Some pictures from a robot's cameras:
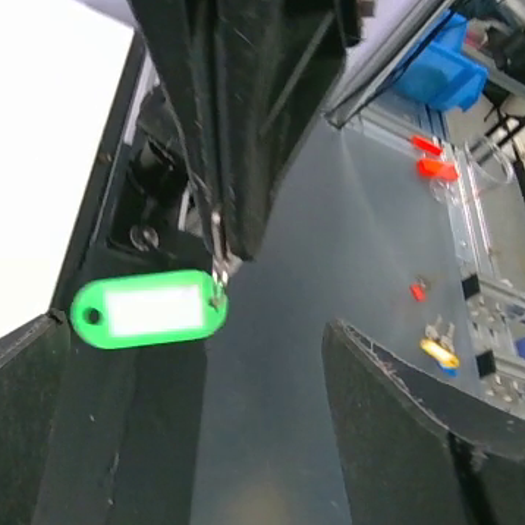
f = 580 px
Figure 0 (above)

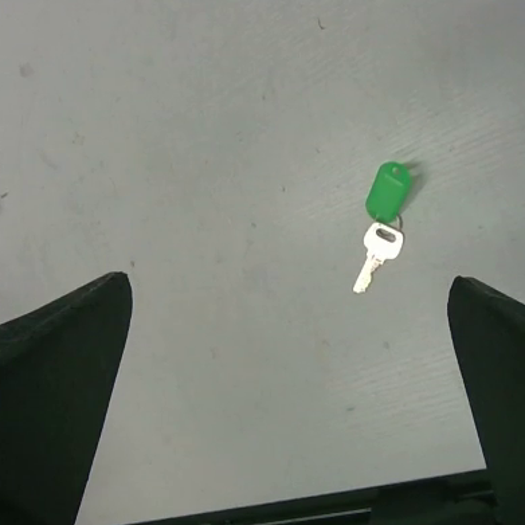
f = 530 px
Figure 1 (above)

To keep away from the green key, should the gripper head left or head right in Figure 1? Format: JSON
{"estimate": "left"}
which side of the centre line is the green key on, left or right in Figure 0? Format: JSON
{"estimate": "left"}
